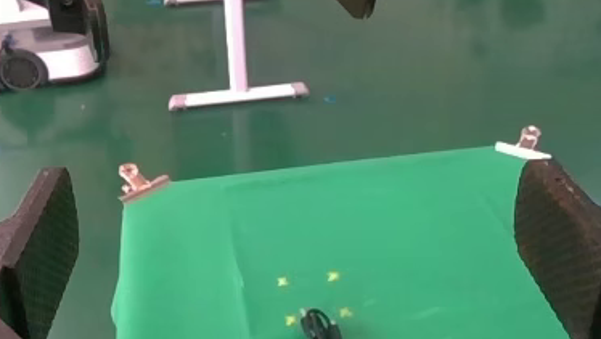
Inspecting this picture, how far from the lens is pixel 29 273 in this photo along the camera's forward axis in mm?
115

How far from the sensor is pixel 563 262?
0.132 metres

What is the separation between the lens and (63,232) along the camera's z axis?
5.32 inches

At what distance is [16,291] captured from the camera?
110 millimetres
